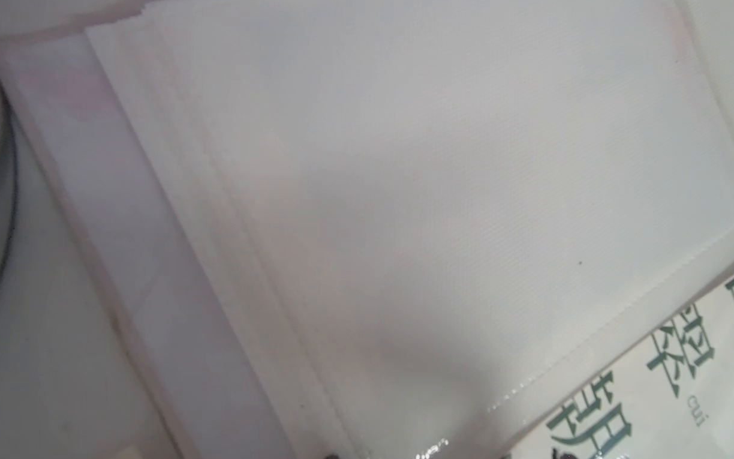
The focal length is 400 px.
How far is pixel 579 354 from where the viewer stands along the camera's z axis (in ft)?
0.417

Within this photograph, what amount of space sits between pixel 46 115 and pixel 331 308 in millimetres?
80

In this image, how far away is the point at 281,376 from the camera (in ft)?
0.362

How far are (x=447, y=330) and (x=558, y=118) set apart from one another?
0.259 feet

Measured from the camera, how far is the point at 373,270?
11.6 cm

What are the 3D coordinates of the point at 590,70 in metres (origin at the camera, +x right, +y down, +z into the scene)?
(0.083, -0.055, 0.140)

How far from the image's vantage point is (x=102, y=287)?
0.103m

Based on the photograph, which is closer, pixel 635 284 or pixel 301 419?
pixel 301 419

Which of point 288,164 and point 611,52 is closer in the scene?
point 288,164

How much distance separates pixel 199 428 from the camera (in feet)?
0.347

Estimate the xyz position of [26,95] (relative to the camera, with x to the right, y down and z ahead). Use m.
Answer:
(-0.078, -0.029, 0.101)

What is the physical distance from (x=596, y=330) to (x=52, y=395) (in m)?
0.151

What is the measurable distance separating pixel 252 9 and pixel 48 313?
0.288 ft

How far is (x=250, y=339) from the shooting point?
0.110 metres

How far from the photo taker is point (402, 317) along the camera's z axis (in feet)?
0.384

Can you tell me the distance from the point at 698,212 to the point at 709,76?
0.190 feet

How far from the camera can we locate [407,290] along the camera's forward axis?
11.8 cm

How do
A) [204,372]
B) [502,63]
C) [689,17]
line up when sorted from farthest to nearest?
1. [689,17]
2. [502,63]
3. [204,372]

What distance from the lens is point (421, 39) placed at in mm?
126

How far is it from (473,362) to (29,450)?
0.109m

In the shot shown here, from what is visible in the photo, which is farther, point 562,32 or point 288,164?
point 562,32

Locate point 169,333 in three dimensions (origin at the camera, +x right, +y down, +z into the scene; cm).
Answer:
(-4.8, 2.4, 10.6)

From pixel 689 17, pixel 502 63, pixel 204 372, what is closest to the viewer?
pixel 204 372
